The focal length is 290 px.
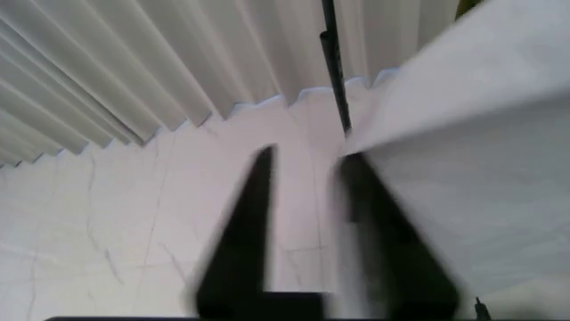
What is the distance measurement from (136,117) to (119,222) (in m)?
0.559

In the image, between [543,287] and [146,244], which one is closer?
[543,287]

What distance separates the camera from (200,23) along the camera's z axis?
121.5cm

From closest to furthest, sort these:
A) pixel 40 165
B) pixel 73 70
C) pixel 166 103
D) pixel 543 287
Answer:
pixel 543 287 → pixel 73 70 → pixel 166 103 → pixel 40 165

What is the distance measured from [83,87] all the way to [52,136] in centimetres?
60.3

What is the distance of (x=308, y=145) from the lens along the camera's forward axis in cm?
135.2

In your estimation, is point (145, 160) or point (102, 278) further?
point (145, 160)

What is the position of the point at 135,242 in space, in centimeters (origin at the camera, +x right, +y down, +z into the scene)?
(-69.4, 38.3, 135.3)

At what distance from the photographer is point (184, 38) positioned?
4.147ft

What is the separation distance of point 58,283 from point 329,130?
1.455 meters

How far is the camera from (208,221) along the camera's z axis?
4.286 ft

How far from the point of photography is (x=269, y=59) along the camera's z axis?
131.5 cm

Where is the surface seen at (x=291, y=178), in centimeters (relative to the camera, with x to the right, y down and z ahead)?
(3.8, 7.6, 129.2)

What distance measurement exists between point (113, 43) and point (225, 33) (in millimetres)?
478

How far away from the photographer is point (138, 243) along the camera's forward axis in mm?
1345

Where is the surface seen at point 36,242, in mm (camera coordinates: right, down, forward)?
(-1321, 431, 1531)

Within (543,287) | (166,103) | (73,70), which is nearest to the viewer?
(543,287)

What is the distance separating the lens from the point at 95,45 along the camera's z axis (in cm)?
120.4

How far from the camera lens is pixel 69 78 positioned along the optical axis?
50.68 inches

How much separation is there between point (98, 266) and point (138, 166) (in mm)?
540

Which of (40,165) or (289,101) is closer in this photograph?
(289,101)

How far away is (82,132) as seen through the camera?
64.72 inches

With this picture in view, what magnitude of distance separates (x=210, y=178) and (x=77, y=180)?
0.900m
